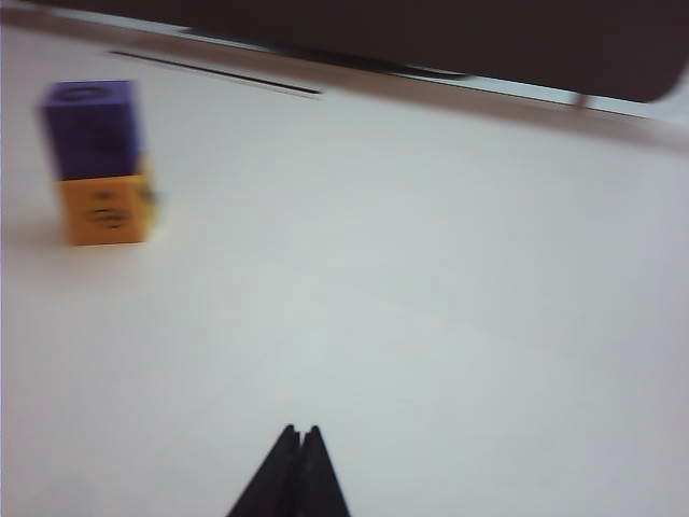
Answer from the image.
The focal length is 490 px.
Prompt: Tell me the distance from the viewpoint to the yellow block at column 103, row 211.
Response: 0.342 m

Prompt: Tell me the distance from the viewpoint to the purple block at column 93, row 128.
Response: 0.314 m

Prompt: Tell me the distance from the viewpoint to pixel column 146, row 147.
Response: 0.491 m

Prompt: Tell me the distance from the viewpoint to pixel column 450, row 270.
Response: 0.352 m

